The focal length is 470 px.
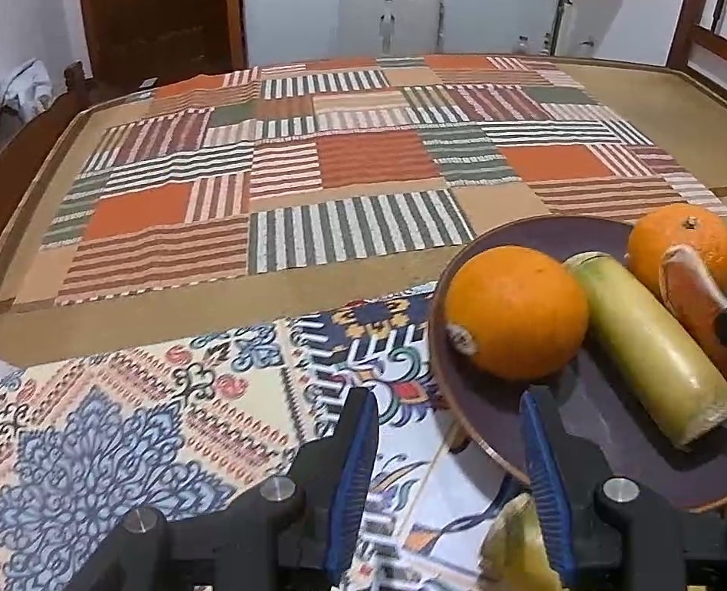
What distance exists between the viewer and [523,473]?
0.159m

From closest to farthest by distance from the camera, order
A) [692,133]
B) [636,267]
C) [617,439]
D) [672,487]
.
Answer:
[672,487] < [617,439] < [636,267] < [692,133]

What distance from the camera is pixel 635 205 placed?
2.112 feet

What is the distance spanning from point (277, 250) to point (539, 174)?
0.429 m

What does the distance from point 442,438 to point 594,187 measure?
2.057ft

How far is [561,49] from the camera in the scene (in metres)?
1.810

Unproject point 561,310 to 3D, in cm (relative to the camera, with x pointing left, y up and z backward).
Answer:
(-8.1, -0.6, -18.1)

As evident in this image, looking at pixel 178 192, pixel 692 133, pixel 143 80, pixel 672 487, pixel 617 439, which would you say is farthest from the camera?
pixel 143 80

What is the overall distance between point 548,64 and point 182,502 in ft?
4.399

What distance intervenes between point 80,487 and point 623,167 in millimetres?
872

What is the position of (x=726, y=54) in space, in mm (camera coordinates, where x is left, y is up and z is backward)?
(-1113, 777, -1012)

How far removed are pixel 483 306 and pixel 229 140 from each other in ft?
2.465

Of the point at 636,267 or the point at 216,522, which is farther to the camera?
the point at 636,267

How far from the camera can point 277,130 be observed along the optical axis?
82.8 cm

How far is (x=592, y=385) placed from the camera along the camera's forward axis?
7.98 inches

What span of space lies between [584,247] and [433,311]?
113 mm

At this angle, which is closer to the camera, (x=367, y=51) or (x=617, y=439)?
(x=617, y=439)

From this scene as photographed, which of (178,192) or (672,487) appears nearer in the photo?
(672,487)

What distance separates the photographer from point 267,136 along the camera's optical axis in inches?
31.96

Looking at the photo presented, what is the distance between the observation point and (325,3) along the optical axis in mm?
1694

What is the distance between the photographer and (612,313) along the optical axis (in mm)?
195

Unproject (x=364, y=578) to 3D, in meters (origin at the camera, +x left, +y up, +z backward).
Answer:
(0.004, -0.109, -0.159)

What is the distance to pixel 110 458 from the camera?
0.200 metres
